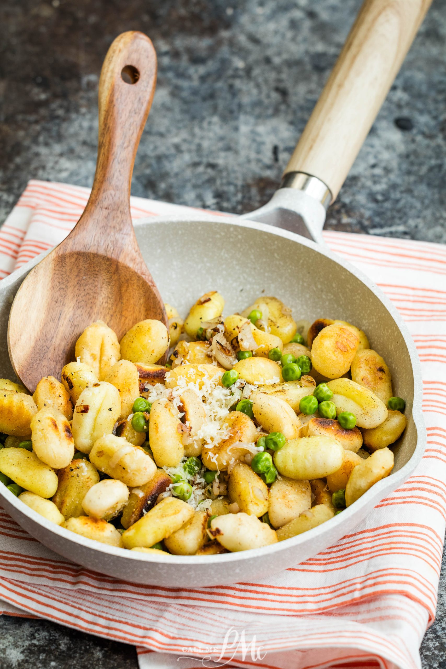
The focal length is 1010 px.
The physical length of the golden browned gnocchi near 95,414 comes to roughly 1.4 inches.
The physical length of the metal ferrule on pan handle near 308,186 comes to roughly 1.2 inches.
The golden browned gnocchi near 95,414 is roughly 0.8 inches across.
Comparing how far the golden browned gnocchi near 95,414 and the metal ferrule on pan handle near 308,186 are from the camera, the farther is the metal ferrule on pan handle.
